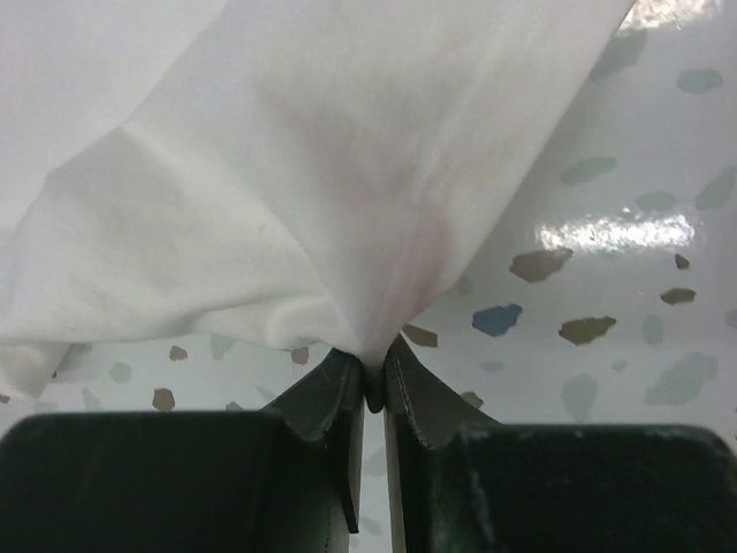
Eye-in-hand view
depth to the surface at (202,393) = 8 in.
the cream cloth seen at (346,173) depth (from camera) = 6 in.
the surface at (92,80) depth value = 6 in.
